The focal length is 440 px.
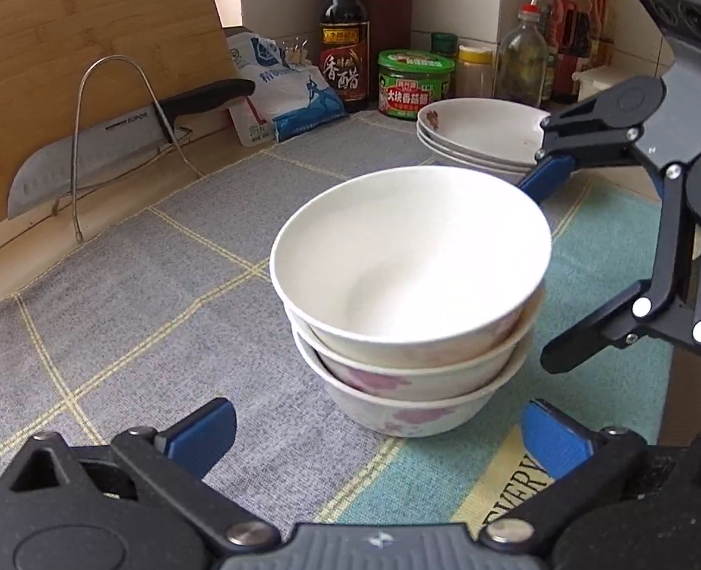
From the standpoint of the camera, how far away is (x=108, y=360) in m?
0.25

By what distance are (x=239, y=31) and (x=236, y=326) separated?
0.40m

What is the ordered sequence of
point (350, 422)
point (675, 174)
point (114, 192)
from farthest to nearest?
1. point (114, 192)
2. point (350, 422)
3. point (675, 174)

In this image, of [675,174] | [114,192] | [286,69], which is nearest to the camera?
[675,174]

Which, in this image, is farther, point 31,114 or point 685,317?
point 31,114

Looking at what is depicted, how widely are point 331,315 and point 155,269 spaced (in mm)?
186

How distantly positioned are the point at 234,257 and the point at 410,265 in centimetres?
16.3

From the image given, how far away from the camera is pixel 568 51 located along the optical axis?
622mm

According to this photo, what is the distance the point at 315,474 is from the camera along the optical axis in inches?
7.67

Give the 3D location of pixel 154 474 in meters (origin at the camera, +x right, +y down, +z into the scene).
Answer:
(-0.042, 0.039, 0.080)

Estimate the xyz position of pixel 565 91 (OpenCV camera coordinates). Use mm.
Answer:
(376, -348, 664)

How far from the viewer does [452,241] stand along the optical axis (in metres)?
0.21

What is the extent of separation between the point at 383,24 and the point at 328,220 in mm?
502

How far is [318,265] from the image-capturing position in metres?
0.20

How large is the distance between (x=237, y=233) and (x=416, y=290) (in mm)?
192

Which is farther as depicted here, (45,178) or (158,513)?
(45,178)

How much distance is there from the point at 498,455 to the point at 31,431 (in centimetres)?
26.5

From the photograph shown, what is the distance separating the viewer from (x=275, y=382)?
23.8cm

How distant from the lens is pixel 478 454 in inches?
7.81

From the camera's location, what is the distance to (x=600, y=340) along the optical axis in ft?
0.51

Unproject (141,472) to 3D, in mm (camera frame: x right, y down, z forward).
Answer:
(-45, 39, 80)

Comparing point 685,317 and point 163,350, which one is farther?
point 163,350

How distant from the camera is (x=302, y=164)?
17.84 inches
